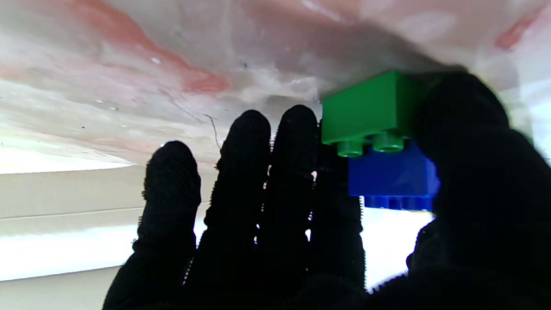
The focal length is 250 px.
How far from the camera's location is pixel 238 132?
10.1 centimetres

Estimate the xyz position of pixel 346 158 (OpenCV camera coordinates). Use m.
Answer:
(0.031, 0.002, 0.111)

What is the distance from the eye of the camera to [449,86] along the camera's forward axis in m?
0.071

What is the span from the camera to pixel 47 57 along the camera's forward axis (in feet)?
0.286

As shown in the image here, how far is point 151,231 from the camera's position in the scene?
0.092 meters

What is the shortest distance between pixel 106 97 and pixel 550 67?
0.565ft

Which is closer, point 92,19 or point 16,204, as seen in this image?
point 92,19

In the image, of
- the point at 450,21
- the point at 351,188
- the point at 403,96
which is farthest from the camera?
the point at 351,188

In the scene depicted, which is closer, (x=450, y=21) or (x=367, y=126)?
(x=450, y=21)

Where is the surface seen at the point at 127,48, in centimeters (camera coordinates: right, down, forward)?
(-4.7, -3.4, 8.0)

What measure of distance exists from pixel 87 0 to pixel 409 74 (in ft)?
0.305

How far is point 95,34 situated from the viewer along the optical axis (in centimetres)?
7.3

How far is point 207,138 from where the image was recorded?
7.50 inches

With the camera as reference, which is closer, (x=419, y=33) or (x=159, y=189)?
(x=419, y=33)

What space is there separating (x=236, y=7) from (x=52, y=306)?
436mm

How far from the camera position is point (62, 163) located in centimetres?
33.7

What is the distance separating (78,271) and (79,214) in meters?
0.074

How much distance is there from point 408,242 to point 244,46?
671 millimetres

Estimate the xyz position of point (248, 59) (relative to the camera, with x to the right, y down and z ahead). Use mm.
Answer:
(-9, -31, 81)

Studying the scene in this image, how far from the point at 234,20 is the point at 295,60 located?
2.3 centimetres

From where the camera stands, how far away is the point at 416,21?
6.1 cm

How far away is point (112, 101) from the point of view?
5.02 inches

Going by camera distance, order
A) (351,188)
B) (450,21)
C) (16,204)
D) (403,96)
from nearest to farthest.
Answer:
(450,21) < (403,96) < (351,188) < (16,204)
